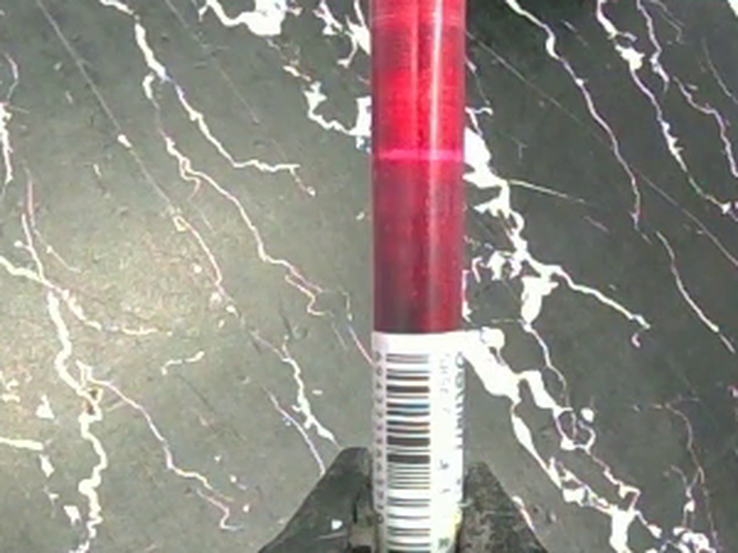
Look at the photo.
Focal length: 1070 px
Operator: farther from camera: point (466, 514) than point (271, 190)?
Robot: No.
Operator: What depth does the camera see point (237, 345) at? I need it in centimeters. Reply in plain English.
Robot: 32.1 cm, roughly.
Operator: What's the camera depth reading for point (20, 264)? I need it in centimeters. Reply in plain English.
Robot: Its depth is about 30.3 cm.
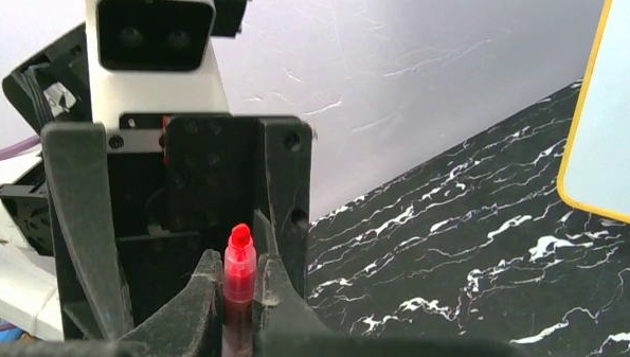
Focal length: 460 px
Operator: farther from camera: point (468, 50) than point (213, 60)?
Robot: Yes.
Operator: What depth does the camera see point (577, 316) at? I need it in centimeters. Reply in plain English.
Robot: 42.2 cm, roughly.
Operator: What's the camera depth reading for point (461, 106)? I need it in centimeters. Reply in plain English.
Robot: Its depth is about 74.3 cm.
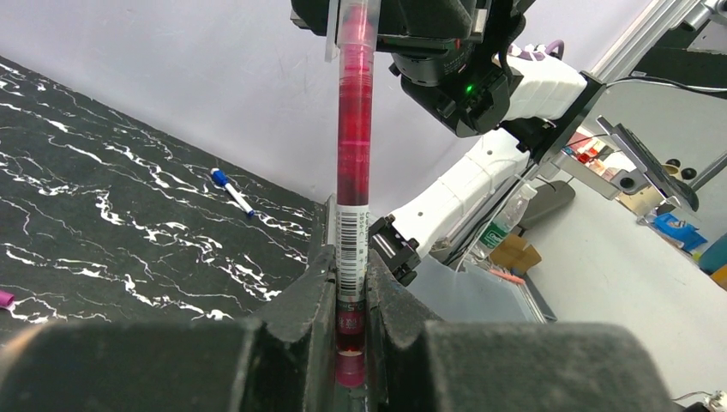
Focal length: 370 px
Operator: farther from camera: point (255, 38) than point (496, 84)?
Robot: Yes.
Operator: What depth does the camera see point (496, 244) at? I need it in centimeters. Reply in plain English.
Robot: 87.6 cm, roughly.
Operator: What's the camera depth reading for point (271, 70)? I need it in centimeters. Reply in plain English.
Robot: Its depth is about 64.8 cm.
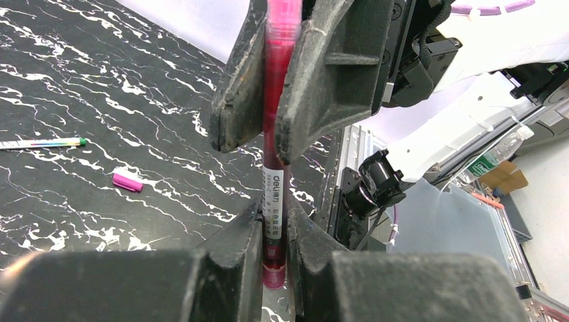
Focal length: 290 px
Operator: farther from camera: point (240, 101) than point (539, 157)?
Robot: No.
Operator: What depth does the camera see point (193, 234) at? I need it in centimeters. Reply in plain English.
Robot: 42.1 cm, roughly.
Operator: What's the camera depth reading for point (302, 60)? I need it in centimeters. Reply in plain English.
Robot: Its depth is about 7.3 cm.
